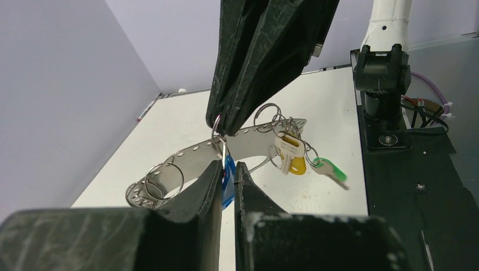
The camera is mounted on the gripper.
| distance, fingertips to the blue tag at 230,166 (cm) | 0.9 |
